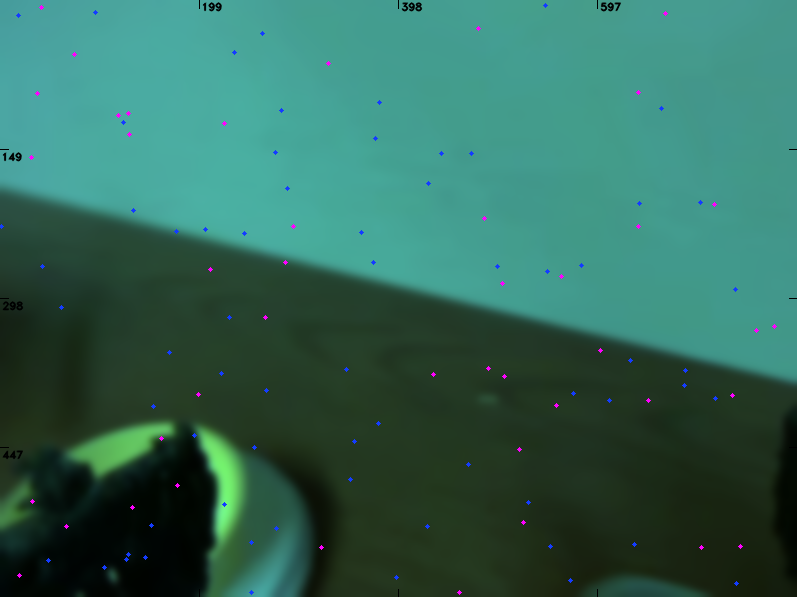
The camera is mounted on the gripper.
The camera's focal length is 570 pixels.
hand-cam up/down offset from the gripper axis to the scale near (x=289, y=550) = Down by 20.6 centimetres
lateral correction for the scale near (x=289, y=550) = Left by 11.1 centimetres
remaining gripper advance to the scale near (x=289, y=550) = 15.7 centimetres
